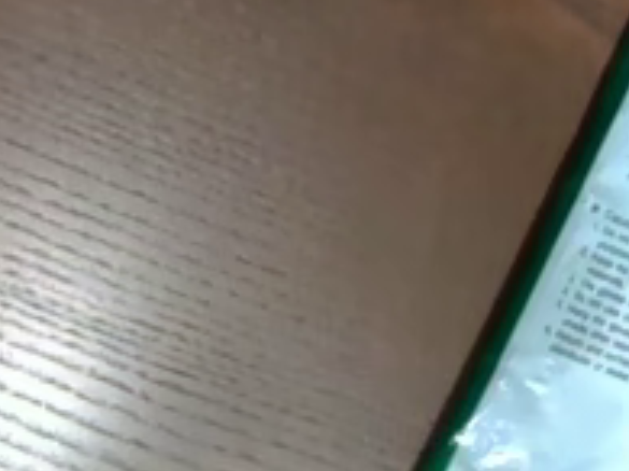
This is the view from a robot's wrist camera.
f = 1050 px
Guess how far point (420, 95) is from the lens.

around 254mm

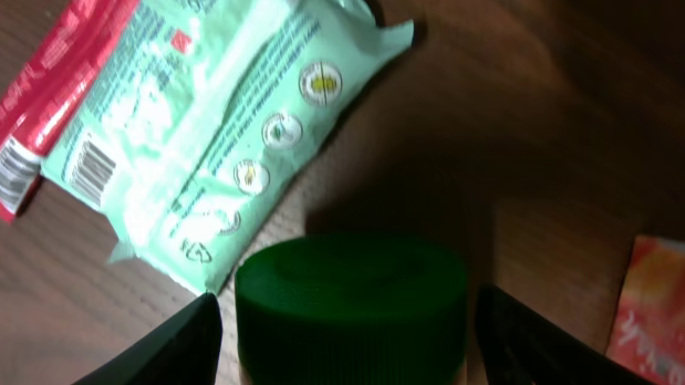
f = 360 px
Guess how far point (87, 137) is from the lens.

around 118mm

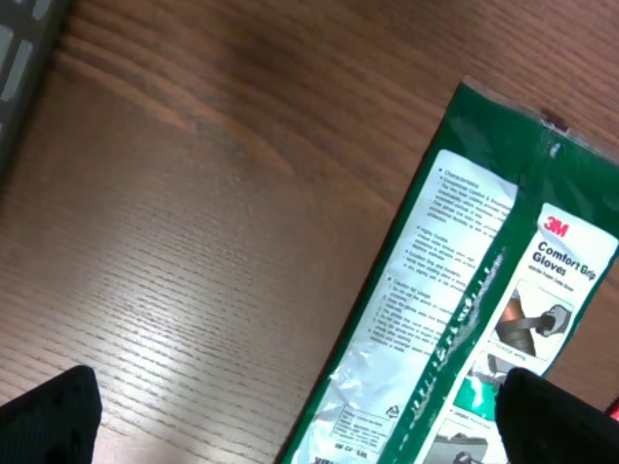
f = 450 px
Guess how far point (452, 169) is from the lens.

around 255mm

